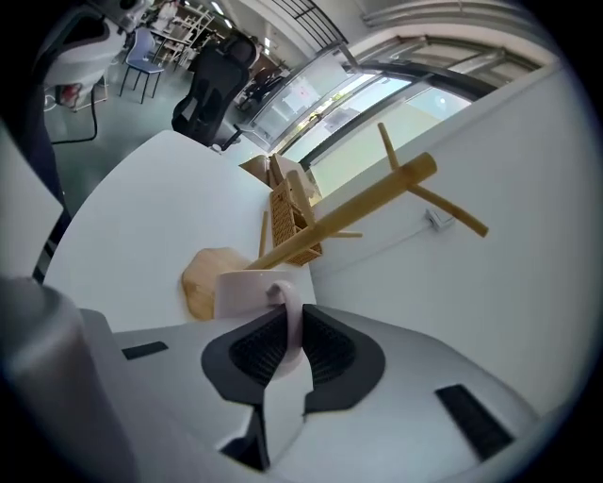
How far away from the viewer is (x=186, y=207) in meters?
0.253

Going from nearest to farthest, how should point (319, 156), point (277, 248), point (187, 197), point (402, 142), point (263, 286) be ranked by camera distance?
point (263, 286) → point (277, 248) → point (187, 197) → point (402, 142) → point (319, 156)

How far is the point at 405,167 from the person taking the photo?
0.096m

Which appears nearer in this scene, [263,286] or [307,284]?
[263,286]

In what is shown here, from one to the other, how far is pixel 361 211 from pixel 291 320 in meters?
0.107

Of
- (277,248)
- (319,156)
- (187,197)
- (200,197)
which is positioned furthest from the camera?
(319,156)

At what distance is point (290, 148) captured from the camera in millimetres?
1976

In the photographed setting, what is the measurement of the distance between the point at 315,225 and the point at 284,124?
10.249 feet

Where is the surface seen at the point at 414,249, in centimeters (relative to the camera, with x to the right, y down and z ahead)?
(40.0, 4.1, 41.8)

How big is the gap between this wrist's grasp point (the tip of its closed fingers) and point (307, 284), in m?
0.359

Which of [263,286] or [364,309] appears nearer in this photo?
[263,286]

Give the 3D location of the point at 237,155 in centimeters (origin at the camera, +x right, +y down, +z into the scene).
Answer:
(-92.4, -123.7, 185.2)

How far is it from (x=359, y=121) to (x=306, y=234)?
1.659m

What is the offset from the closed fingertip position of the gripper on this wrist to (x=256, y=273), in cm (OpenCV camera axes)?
(-3.1, -2.2, 1.3)

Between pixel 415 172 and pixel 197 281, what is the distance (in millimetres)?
316

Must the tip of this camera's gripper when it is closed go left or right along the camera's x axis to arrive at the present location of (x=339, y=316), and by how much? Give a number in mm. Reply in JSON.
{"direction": "right", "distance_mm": 33}

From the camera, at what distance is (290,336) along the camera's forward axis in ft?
0.318

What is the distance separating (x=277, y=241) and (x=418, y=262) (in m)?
0.476

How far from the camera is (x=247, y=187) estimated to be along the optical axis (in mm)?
455

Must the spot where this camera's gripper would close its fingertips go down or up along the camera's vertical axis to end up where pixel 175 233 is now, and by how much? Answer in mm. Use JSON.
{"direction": "up", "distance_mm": 61}

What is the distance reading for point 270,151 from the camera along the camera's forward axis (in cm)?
265.8

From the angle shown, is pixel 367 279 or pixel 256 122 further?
pixel 256 122

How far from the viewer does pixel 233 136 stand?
96.7cm

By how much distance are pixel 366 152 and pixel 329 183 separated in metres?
0.419

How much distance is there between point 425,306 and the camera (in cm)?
33.9

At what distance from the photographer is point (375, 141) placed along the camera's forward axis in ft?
3.285

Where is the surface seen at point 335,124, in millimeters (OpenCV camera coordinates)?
(439, -1382, 1426)
